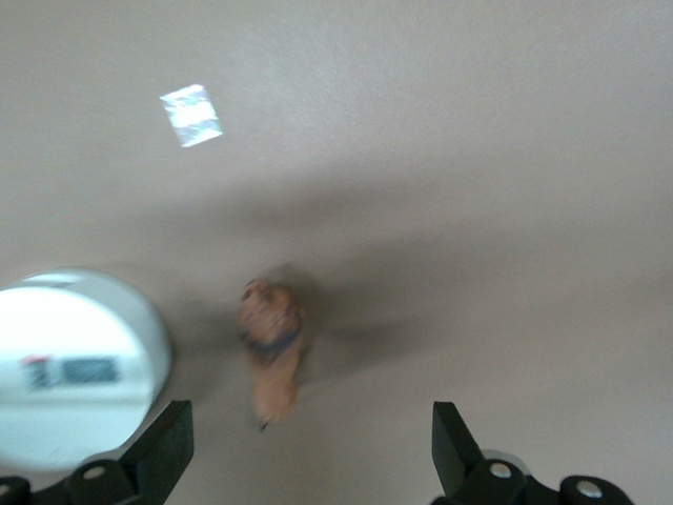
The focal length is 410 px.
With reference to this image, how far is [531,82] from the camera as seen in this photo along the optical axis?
251 millimetres

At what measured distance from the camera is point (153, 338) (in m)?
0.257

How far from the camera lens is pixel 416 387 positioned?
0.986ft

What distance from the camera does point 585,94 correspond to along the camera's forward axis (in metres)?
0.256

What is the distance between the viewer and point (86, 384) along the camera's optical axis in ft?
0.811

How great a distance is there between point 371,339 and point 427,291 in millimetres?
51

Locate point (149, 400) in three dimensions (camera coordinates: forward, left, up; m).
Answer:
(0.254, 0.119, -0.090)

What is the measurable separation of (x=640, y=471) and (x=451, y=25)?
1.256 ft

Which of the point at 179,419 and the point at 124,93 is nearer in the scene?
the point at 179,419

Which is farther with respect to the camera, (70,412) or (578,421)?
(578,421)

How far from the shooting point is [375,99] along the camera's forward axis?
0.245 meters

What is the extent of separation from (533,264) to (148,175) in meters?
0.259

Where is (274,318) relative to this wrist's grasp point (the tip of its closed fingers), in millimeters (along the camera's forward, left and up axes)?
(40, 22, 32)

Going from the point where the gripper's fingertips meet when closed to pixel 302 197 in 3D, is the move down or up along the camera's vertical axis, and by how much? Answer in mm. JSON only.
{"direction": "up", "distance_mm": 100}

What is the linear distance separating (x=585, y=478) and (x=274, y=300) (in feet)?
0.490

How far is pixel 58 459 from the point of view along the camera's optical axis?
0.249m

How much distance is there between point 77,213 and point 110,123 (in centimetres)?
5.9

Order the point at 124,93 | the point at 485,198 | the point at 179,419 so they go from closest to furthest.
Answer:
1. the point at 179,419
2. the point at 124,93
3. the point at 485,198

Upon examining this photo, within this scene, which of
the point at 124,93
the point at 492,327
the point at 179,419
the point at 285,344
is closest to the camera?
the point at 179,419

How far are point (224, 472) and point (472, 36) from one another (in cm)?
34.3

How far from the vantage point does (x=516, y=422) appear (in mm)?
317

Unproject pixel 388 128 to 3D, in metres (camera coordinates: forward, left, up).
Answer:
(0.250, -0.030, 0.079)

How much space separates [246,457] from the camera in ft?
0.994

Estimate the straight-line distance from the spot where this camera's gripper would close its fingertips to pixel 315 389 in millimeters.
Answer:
133

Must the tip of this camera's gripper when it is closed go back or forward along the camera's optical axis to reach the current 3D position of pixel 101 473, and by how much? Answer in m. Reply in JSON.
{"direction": "back", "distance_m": 0.062}

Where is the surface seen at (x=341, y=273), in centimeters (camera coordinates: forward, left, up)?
(27.2, -0.1, -1.1)

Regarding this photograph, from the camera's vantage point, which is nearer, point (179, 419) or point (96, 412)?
point (179, 419)
